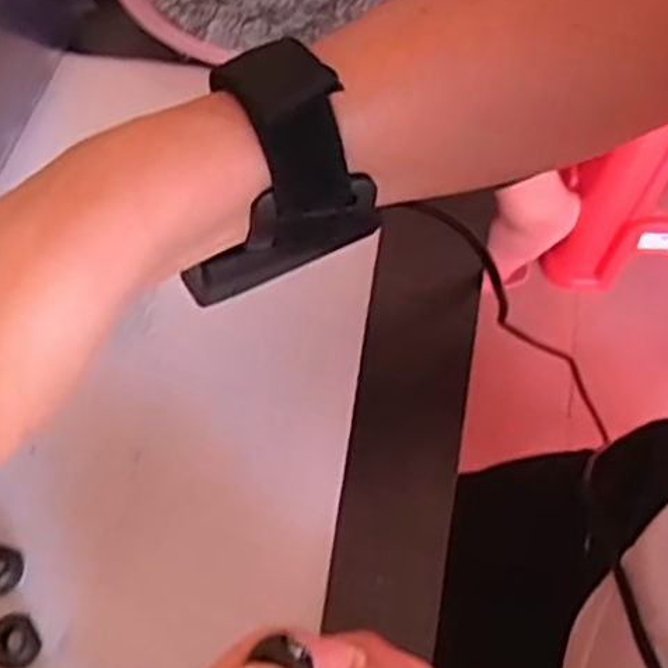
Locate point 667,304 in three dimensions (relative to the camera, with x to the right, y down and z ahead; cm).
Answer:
(48.0, -4.9, 128.5)

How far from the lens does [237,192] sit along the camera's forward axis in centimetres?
22.3

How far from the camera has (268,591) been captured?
0.308 m

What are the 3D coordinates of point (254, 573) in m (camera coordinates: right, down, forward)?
(-0.029, 0.082, 0.310)

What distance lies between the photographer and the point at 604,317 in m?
1.305

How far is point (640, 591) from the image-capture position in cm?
39.3

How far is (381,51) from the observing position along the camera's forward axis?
230mm

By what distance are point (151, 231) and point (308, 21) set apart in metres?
0.257

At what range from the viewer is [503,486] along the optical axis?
1.995ft

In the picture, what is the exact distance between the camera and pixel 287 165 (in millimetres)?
220

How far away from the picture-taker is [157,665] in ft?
0.952

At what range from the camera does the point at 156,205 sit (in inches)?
8.45

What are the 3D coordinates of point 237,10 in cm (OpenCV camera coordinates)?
(-5.0, -16.5, 42.7)
